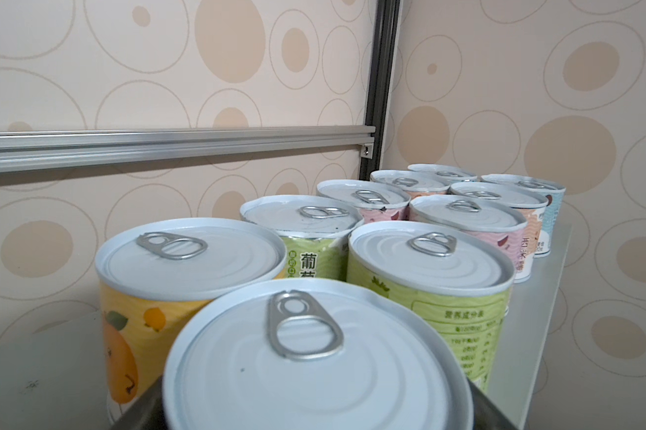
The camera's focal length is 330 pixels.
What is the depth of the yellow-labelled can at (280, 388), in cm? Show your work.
True size ≈ 7.1 cm
Opposite edges: (163, 388), (469, 388)
Size in the image = 469 - 163 = 306 px
Distance = focal length · true size / size in the image = 330 · 7.1 / 306 = 7.7 cm
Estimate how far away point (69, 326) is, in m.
0.18
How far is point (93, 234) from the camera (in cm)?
37.2
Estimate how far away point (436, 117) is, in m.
0.60
